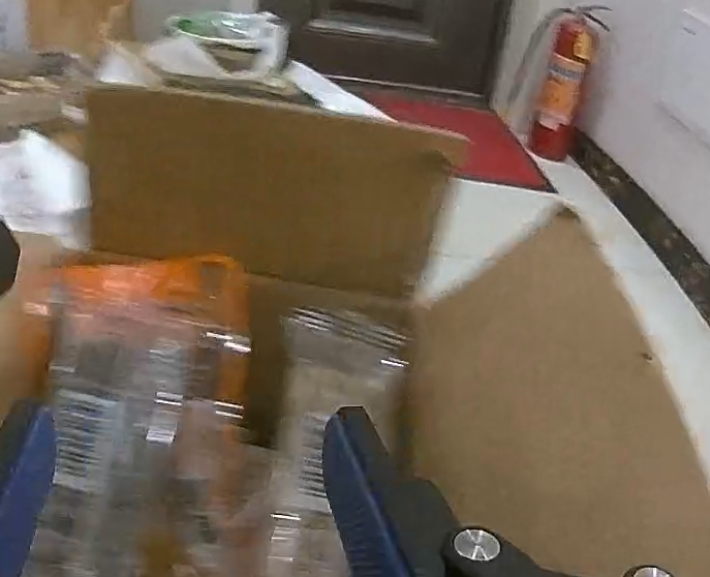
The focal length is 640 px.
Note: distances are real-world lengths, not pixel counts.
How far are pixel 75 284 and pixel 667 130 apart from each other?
1719mm

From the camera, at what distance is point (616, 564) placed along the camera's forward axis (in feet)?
0.432

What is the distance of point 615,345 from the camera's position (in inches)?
6.77

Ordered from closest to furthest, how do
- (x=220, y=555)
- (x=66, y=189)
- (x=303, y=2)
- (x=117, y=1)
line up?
(x=220, y=555), (x=66, y=189), (x=117, y=1), (x=303, y=2)

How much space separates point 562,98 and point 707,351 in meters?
0.895

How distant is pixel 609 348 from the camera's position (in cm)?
17.3

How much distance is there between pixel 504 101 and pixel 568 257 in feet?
6.876

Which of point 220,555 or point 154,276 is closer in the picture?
point 220,555

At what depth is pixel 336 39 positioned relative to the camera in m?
2.036

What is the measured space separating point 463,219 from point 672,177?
0.617 m

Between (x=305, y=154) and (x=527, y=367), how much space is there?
0.322ft

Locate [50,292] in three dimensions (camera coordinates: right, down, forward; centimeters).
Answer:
(-10.6, 0.2, 20.4)

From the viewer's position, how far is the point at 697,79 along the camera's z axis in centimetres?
141.9

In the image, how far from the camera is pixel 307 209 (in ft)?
0.717

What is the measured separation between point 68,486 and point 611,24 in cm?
199.2

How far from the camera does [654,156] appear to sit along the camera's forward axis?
162.7 cm

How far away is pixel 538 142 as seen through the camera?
1964mm

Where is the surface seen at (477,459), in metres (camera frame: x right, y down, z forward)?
(0.038, 0.050, 0.182)

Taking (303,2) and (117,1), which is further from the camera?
(303,2)

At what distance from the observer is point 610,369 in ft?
0.554

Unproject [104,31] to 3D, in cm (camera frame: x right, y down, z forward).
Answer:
(-49.0, -53.0, 115.4)

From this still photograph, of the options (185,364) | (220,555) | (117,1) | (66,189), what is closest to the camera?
(220,555)
